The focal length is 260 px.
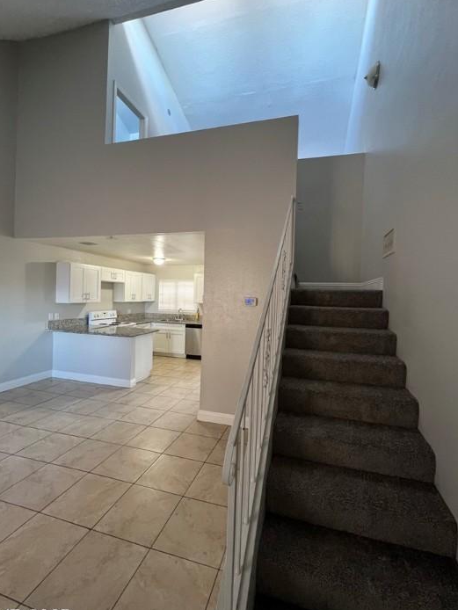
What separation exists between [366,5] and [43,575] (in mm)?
7530

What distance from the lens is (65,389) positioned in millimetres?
4313

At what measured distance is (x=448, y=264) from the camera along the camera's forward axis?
4.77 feet

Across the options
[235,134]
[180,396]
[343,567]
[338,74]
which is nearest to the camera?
[343,567]

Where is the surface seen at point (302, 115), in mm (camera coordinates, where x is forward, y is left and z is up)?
(5852, -1681, 4306)

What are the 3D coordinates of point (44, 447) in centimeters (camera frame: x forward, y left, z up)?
(269, 181, -140)

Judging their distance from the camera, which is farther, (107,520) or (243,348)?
(243,348)

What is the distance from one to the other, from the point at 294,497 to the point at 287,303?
155cm

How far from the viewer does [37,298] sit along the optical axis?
4.64 m

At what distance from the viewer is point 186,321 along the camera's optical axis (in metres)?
7.01

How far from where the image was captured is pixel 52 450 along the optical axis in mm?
2648

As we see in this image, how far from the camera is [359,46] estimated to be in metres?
4.55

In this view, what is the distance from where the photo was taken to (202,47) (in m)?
4.91

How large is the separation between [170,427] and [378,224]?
3385 millimetres

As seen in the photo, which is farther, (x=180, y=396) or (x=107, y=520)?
(x=180, y=396)

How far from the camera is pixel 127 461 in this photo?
2.50m

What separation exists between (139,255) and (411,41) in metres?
5.05

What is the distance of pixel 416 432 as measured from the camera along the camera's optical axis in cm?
172

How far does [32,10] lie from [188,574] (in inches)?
246

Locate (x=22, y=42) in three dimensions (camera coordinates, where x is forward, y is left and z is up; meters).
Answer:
(4.16, 3.27, 4.17)

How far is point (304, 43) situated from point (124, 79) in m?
3.23

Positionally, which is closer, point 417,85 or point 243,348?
point 417,85

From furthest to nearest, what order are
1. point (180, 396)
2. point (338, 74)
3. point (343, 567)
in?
point (338, 74) > point (180, 396) > point (343, 567)
